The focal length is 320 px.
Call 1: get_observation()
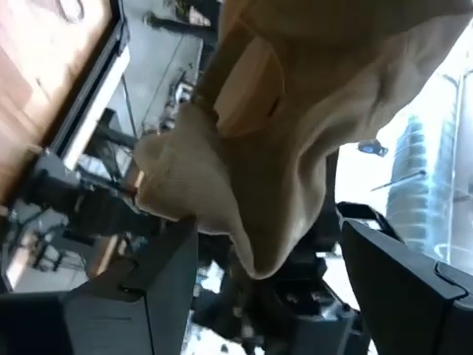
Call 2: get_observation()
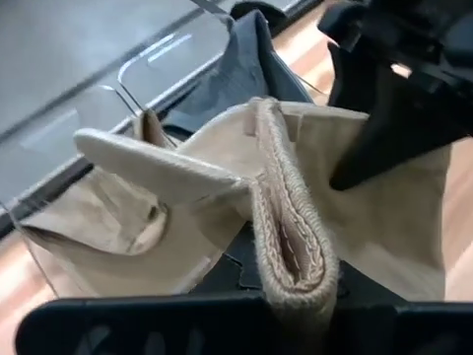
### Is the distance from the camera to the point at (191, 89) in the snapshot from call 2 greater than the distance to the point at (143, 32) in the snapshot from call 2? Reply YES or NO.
NO

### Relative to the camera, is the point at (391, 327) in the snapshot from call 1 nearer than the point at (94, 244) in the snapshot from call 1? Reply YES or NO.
YES

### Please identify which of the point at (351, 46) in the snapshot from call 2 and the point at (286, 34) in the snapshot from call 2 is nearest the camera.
the point at (351, 46) in the snapshot from call 2

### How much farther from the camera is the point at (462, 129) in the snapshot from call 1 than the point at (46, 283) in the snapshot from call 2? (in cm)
227.7 cm

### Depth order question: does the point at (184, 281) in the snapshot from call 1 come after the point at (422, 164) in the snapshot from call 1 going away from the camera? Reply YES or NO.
NO

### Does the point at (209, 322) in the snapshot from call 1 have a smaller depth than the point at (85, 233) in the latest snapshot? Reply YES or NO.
YES

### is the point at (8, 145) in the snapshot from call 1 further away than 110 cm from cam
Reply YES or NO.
NO

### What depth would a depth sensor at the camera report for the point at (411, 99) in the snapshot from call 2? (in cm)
about 15.0 cm

